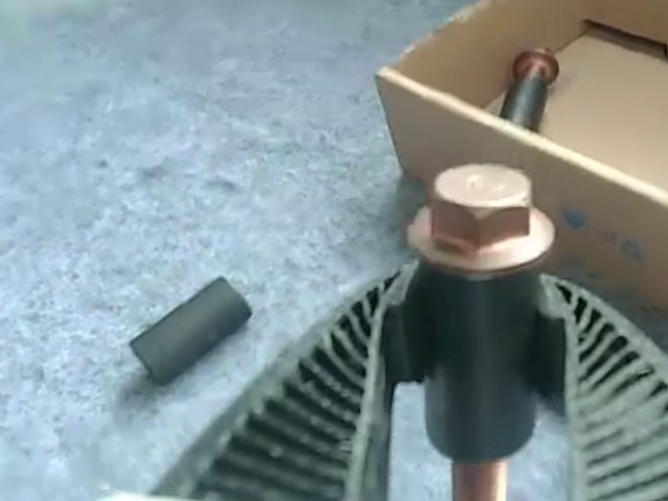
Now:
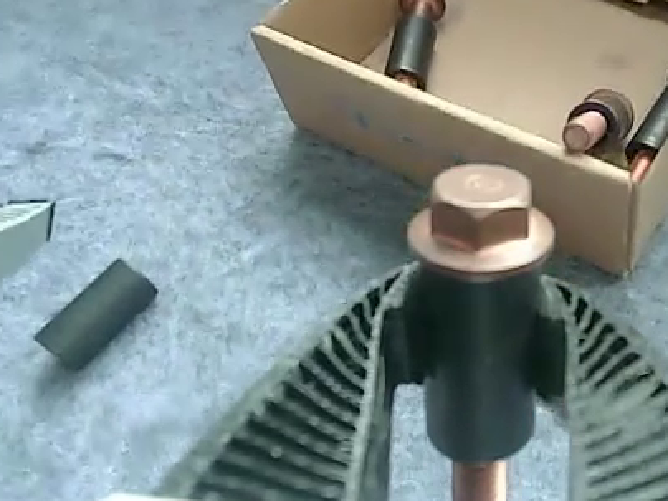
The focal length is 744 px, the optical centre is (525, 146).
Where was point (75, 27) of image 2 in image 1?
[205, 67]
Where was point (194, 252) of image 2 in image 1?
[291, 281]
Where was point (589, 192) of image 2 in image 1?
out of view
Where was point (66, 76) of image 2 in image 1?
[190, 111]
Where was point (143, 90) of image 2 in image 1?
[259, 128]
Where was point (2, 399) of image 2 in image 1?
[87, 406]
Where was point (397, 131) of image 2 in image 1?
hidden
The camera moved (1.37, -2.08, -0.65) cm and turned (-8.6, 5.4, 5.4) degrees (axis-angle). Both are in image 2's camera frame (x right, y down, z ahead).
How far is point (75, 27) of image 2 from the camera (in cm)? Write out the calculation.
Same point in image 1: (205, 67)
Lens distortion: small
Corrected for the turn = (205, 67) rotated by (8.6, -5.4, -5.4) degrees = (96, -19)
Shift in y = -19 - 27 = -46 px
Pixels from centre = -19 - 146 = -165 px
Depth = (focal length × move down - pixels from centre × move ahead) / shift = (744 × (-2.08) - (-165) × (-0.65)) / (-46) = (-1547.52 - 107.25) / (-46) = -1654.77 / (-46) = 36.0 cm
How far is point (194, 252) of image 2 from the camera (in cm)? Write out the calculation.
Same point in image 1: (291, 281)
Lens distortion: small
Corrected for the turn = (291, 281) rotated by (8.6, -5.4, -5.4) degrees = (225, 196)
Shift in y = 196 - 252 = -56 px
Pixels from centre = 196 - 146 = 50 px
Depth = (focal length × move down - pixels from centre × move ahead) / shift = (744 × (-2.08) - 50 × (-0.65)) / (-56) = (-1547.52 - (-32.5)) / (-56) = -1515.02 / (-56) = 27.1 cm
